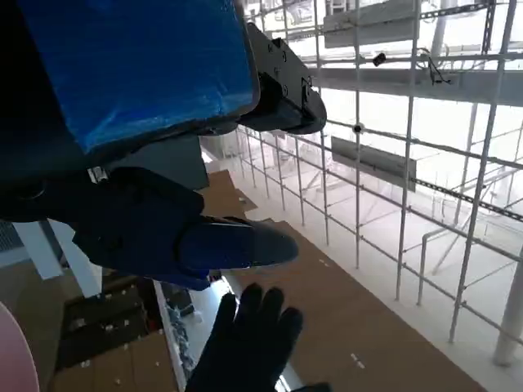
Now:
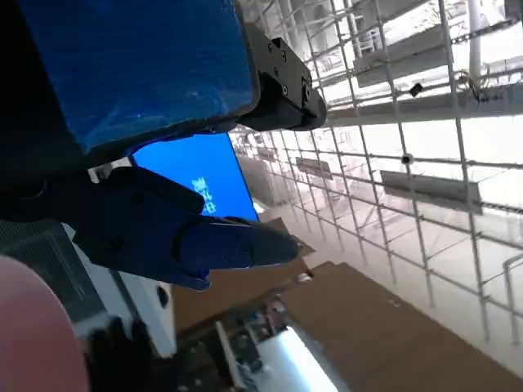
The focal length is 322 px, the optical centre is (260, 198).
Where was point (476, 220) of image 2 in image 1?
[409, 195]
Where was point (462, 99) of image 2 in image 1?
[419, 77]
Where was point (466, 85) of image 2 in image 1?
[425, 63]
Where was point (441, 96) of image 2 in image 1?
[401, 71]
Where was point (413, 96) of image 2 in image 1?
[375, 66]
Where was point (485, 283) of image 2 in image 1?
[404, 252]
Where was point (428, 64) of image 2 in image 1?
[395, 35]
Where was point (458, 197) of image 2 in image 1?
[397, 171]
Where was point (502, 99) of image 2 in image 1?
[454, 83]
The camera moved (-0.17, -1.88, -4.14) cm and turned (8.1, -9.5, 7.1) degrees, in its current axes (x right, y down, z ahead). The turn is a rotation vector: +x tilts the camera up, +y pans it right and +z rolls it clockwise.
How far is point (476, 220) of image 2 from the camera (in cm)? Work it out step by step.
Same point in image 1: (409, 195)
Lens distortion: small
With the camera's turn undone = (409, 195) rotated by (-8.1, 9.5, -7.1) degrees = (482, 219)
Parallax in x = 482 − 476 = 6 px, too small to triangulate
Depth by eye ≈ 266.4 cm
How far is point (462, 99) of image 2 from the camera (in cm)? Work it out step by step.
Same point in image 1: (419, 77)
Lens distortion: small
With the camera's turn undone = (419, 77) rotated by (-8.1, 9.5, -7.1) degrees = (467, 95)
Parallax in x = 467 − 462 = 5 px, too small to triangulate
Depth by eye ≈ 221.3 cm
